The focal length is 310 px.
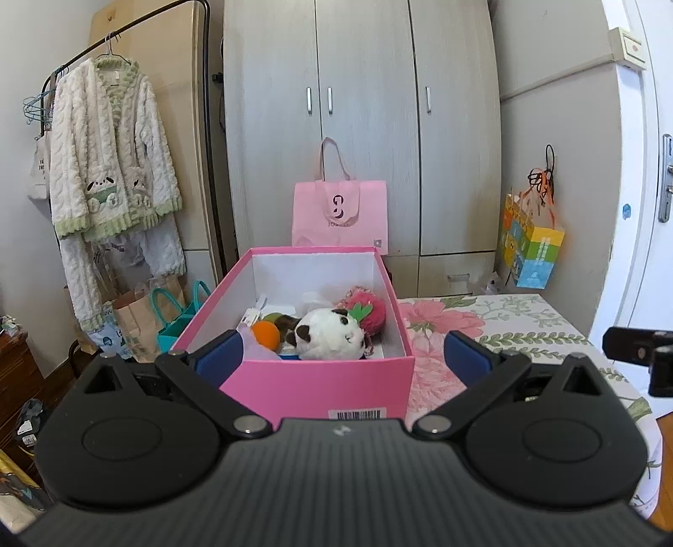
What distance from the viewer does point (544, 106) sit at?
75.9 centimetres

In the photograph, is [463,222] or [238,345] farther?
[463,222]

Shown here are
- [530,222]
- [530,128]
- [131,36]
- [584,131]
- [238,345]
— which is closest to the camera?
[238,345]

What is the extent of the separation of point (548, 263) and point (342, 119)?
2.708ft

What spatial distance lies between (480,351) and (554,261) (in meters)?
0.856

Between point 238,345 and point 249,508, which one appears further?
point 238,345

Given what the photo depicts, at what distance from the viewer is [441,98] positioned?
1.010 meters

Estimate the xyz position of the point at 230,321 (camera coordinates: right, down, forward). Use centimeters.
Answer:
(-14.3, 8.1, 38.7)

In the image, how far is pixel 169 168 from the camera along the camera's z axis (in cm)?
106.3

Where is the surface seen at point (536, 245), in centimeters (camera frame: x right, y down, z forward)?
(54.3, -3.9, 74.7)

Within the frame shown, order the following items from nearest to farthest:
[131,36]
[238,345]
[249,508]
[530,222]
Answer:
[249,508]
[238,345]
[530,222]
[131,36]

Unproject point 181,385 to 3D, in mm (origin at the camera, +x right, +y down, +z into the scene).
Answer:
(-42, 34, 71)

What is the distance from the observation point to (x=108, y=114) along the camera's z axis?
30.27 inches

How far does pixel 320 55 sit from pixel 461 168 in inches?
26.49

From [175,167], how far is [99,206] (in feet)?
1.467

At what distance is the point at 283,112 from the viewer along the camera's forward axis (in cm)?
102.1

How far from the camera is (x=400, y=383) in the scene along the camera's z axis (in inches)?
9.22

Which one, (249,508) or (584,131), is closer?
(249,508)

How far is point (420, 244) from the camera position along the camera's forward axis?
1199 millimetres

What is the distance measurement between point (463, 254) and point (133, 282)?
156.6cm

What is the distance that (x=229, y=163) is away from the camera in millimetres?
1075

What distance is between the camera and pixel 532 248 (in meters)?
0.754

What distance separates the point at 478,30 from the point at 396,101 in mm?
491
